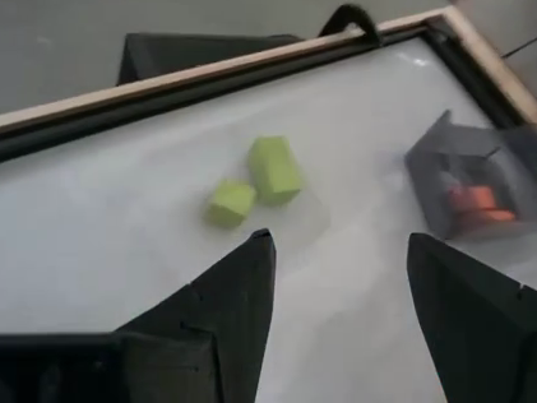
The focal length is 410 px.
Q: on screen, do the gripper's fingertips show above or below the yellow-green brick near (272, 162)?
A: Below
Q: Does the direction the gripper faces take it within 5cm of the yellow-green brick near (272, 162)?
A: No
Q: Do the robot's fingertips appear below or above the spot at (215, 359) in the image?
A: Above
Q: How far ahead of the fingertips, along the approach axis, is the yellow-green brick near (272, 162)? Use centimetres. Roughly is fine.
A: About 27cm
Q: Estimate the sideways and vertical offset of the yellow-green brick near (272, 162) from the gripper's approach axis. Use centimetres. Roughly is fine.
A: Left 4cm, down 6cm
